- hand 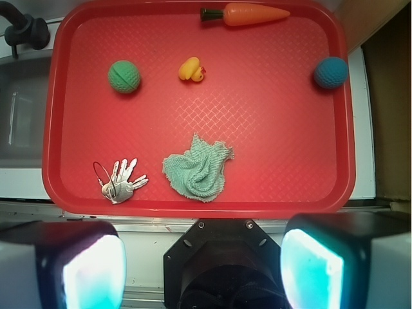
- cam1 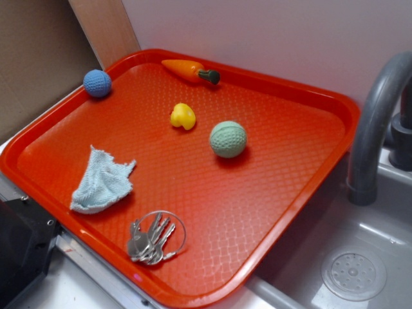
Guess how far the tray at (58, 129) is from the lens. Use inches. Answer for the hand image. About 11.0 inches
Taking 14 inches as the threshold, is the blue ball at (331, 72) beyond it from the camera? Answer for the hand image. No
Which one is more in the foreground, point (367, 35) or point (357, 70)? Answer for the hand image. Point (367, 35)
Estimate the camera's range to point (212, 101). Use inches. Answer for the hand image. About 11.3 inches
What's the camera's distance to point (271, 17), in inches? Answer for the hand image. About 11.3 inches
